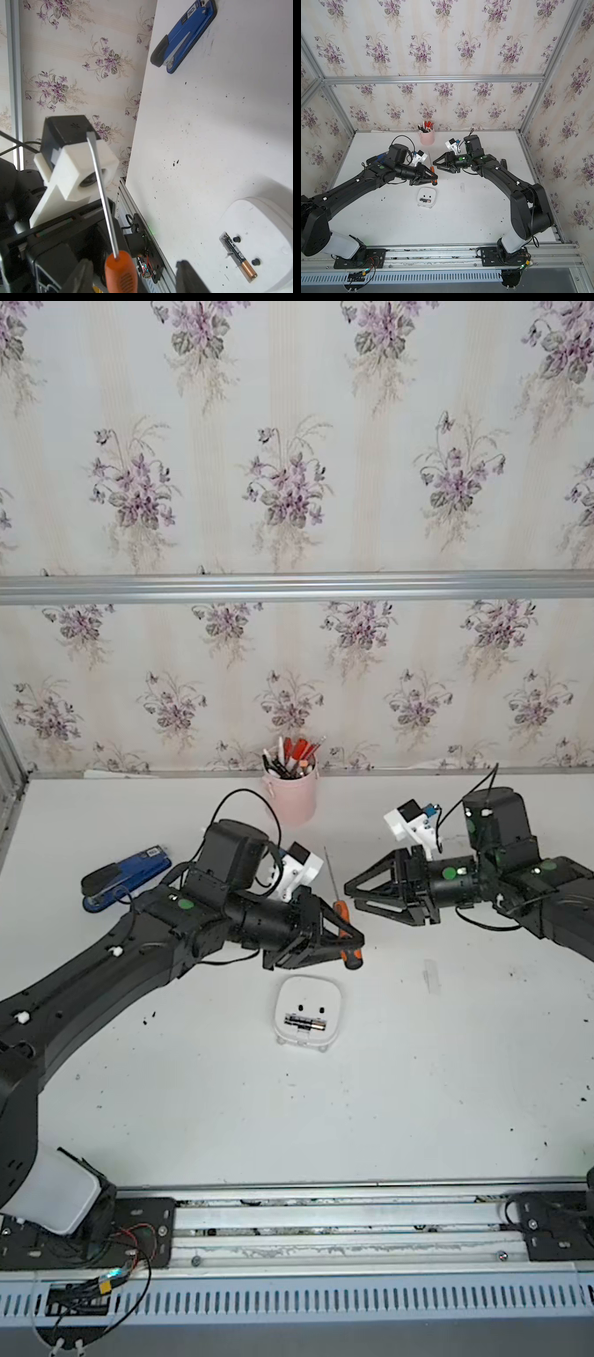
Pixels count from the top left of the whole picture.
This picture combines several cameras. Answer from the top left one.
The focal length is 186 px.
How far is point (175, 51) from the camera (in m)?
0.409
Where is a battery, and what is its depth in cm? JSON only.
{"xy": [239, 257], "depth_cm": 23.6}
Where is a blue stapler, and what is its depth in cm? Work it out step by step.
Position in the image: (185, 34)
Opposite edges: (174, 25), (196, 41)
Apparent size = √((196 − 174)² + (41 − 25)²) = 27 px
Real size ≈ 5.4 cm
Depth = focal length × real size ÷ apparent size = 186 × 5.4 ÷ 27 = 37.2 cm
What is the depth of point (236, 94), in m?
0.289
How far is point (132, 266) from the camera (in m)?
0.109
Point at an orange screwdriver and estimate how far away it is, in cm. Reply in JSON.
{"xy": [125, 286], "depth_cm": 10.6}
